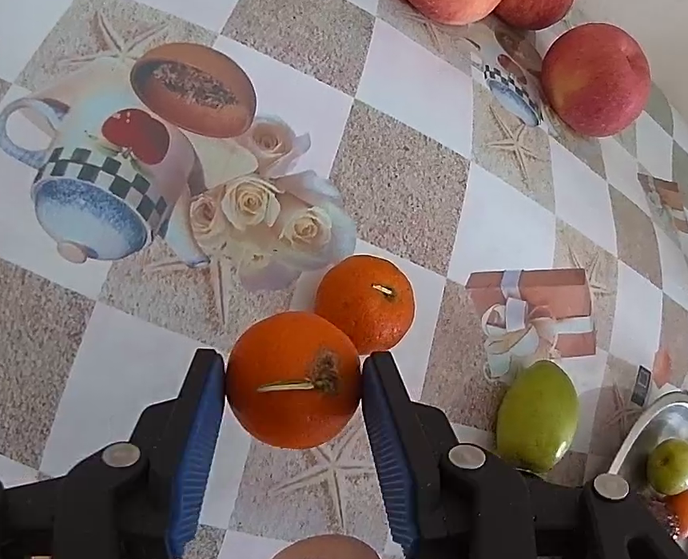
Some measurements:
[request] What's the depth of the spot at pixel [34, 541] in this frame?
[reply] about 61 mm
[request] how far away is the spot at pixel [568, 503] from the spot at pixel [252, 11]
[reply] about 213 mm
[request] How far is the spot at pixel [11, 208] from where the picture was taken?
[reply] about 134 mm
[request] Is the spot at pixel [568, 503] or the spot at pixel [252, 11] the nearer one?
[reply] the spot at pixel [568, 503]
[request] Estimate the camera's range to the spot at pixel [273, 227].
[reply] about 180 mm
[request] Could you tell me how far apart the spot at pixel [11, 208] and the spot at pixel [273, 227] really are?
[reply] about 95 mm
